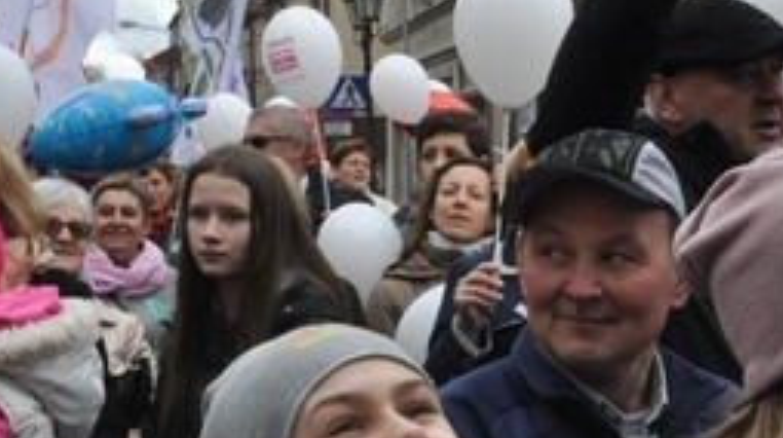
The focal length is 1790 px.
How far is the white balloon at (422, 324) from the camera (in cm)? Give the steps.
Edges: (440, 283), (417, 363)
Physical span ≈ 24.9 cm
Apparent span = √((440 - 417)² + (363 - 283)²) = 83 px
Depth = focal length × physical span / apparent span = 1790 × 24.9 / 83 = 537.0 cm
